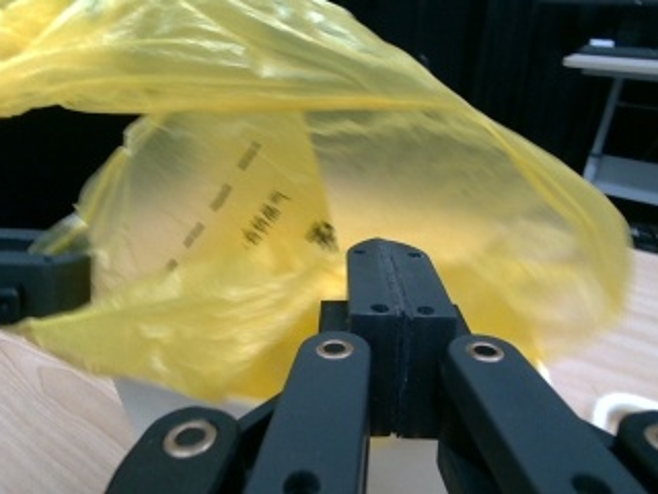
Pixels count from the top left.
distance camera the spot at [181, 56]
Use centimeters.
In this image, the depth of the spot at [181, 56] is roughly 13.3 centimeters.

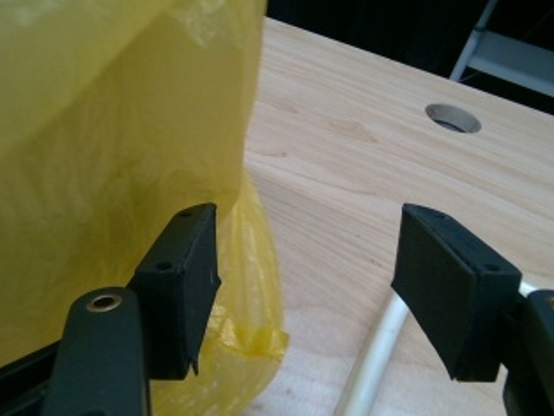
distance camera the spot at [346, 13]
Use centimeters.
In this image, the depth of the spot at [346, 13] is roughly 189.6 centimeters.

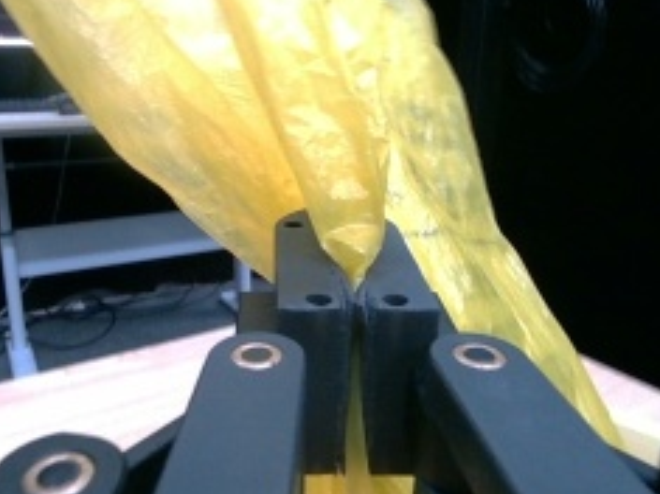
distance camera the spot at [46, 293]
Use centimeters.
In this image, the depth of the spot at [46, 293] is roughly 200.5 centimeters.

